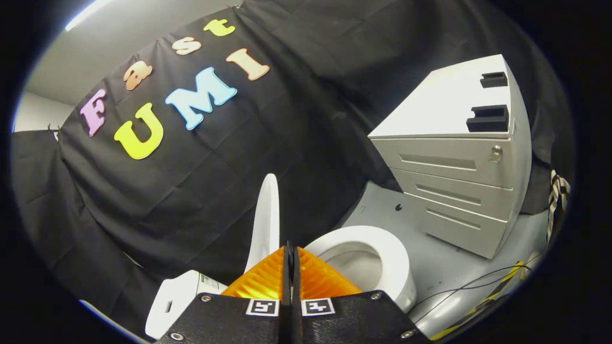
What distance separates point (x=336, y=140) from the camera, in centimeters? Roughly 125.2cm.
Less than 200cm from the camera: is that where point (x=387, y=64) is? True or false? true
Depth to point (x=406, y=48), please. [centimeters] Its depth is about 63.3cm.
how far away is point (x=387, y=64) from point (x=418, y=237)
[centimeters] That's roughly 96.2cm.
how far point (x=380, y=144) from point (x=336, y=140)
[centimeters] About 76.3cm apart.
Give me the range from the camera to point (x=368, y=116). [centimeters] 108.4cm, roughly.
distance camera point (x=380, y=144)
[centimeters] Approximately 50.4cm.
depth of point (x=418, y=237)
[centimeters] Maybe 73.2cm.
